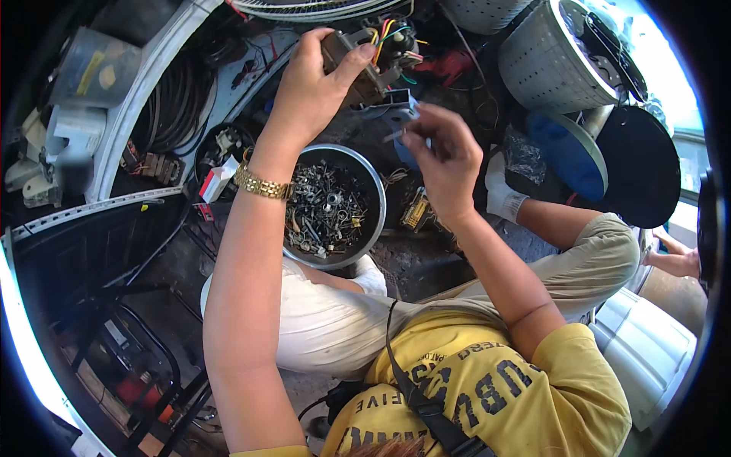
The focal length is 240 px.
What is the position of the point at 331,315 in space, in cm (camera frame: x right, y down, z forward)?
(-3.4, 11.7, 30.1)

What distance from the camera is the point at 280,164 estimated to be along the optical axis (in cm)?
17.3

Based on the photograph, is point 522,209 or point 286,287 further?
point 522,209

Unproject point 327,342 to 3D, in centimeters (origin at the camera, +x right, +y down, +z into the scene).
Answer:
(-4.1, 15.6, 29.5)

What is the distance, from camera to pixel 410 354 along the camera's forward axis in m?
0.29

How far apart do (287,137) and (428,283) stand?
2.087ft

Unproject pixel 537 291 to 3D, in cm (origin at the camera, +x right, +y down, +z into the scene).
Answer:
(24.9, 8.6, 24.5)

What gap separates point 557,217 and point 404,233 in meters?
0.40

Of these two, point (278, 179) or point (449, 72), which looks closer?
point (278, 179)

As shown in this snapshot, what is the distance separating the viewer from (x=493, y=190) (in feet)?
1.65

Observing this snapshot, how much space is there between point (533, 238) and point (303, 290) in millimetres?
738

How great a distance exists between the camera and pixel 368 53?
168 millimetres

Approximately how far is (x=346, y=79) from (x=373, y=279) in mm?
452

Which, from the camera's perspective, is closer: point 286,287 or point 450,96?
point 286,287

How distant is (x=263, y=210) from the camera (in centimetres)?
17.6

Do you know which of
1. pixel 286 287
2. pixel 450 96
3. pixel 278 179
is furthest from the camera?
pixel 450 96

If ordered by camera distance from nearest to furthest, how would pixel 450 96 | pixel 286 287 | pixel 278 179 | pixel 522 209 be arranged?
pixel 278 179, pixel 286 287, pixel 522 209, pixel 450 96

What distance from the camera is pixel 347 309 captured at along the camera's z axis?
32.8 centimetres

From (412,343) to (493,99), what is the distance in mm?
658

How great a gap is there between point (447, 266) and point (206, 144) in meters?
0.79

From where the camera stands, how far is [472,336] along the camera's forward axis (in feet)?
0.91

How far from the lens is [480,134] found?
58.6cm

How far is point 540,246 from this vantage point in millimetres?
621
